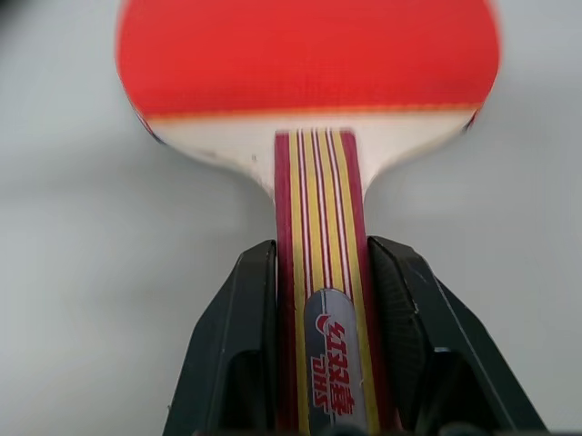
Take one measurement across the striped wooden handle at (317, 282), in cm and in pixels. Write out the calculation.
Real size: about 2.1 cm
Edges: (280, 283), (370, 281)
Size in the image = sqrt((370 - 280)^2 + (283 - 281)^2) = 90 px
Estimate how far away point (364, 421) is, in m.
0.070
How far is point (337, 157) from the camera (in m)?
0.102
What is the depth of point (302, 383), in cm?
7.3
